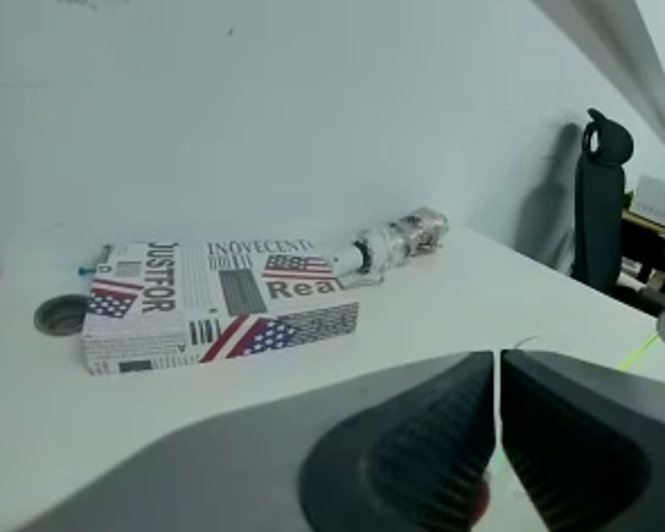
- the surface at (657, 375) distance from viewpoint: 308 mm
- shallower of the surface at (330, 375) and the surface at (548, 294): the surface at (330, 375)
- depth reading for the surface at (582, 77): 768 mm
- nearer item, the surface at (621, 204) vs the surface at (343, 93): the surface at (343, 93)
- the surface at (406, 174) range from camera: 606 mm
